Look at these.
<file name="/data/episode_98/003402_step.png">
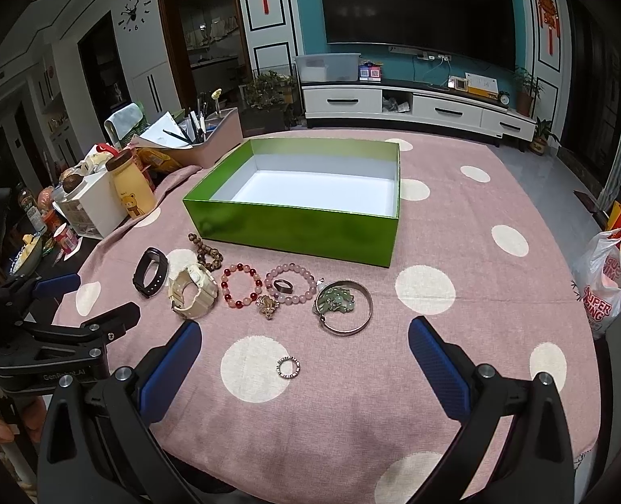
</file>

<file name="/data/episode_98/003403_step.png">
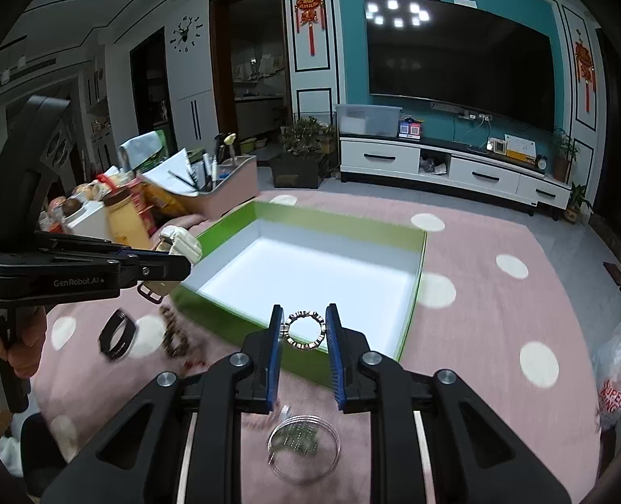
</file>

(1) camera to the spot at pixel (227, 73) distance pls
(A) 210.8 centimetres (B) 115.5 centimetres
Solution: (A)
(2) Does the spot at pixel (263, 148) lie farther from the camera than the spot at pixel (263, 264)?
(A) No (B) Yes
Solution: (B)
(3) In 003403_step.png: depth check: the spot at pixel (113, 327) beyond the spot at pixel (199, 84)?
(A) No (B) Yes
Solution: (A)
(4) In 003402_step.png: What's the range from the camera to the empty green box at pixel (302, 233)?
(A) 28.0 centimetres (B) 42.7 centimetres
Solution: (A)
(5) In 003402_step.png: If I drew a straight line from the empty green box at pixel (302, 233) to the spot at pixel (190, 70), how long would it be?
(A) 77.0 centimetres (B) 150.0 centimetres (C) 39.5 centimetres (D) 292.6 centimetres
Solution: (D)
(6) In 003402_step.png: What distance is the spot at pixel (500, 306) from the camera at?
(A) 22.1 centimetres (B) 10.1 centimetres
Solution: (A)
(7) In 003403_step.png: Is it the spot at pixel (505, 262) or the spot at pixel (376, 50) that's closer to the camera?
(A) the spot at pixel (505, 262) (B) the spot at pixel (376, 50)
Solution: (A)
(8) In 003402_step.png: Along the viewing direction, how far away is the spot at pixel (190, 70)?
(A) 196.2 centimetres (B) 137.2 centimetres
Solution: (A)
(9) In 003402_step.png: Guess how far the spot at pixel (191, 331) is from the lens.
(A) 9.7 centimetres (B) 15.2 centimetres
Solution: (A)
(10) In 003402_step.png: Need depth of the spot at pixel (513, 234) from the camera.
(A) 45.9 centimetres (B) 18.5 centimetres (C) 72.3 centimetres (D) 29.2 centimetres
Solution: (D)
